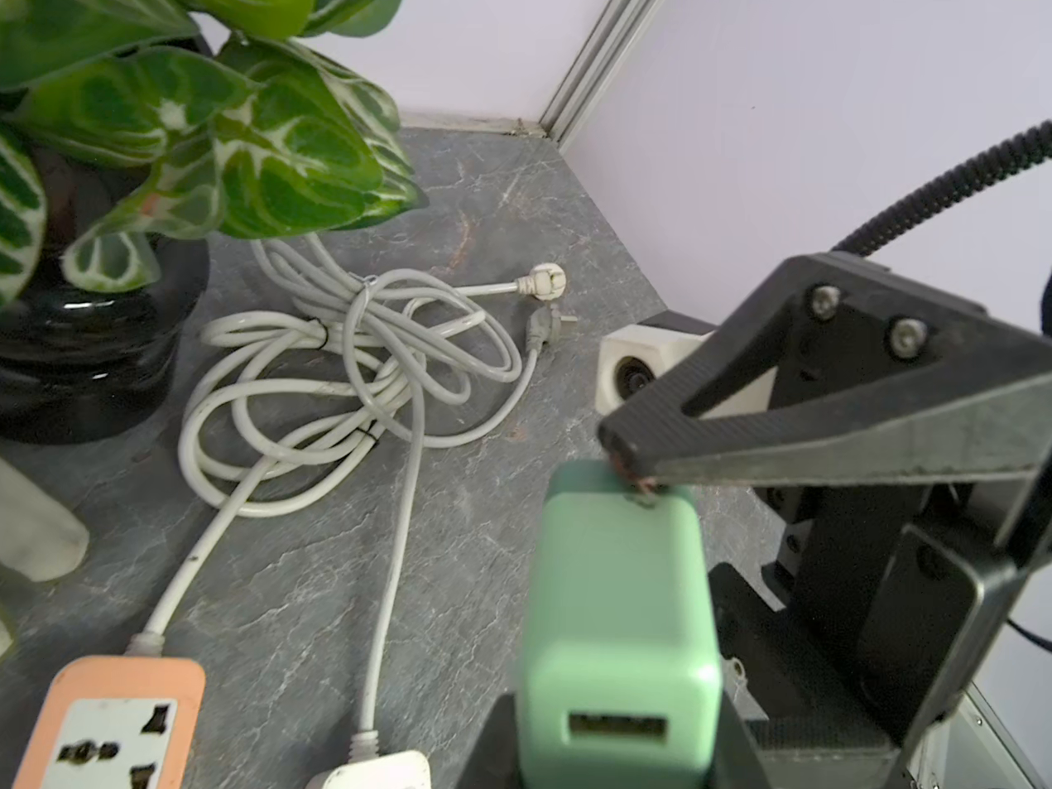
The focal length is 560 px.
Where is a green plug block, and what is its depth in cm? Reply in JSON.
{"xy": [618, 685], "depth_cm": 6.4}
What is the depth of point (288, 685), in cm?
27.1
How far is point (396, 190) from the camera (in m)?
0.163
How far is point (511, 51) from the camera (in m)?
0.605
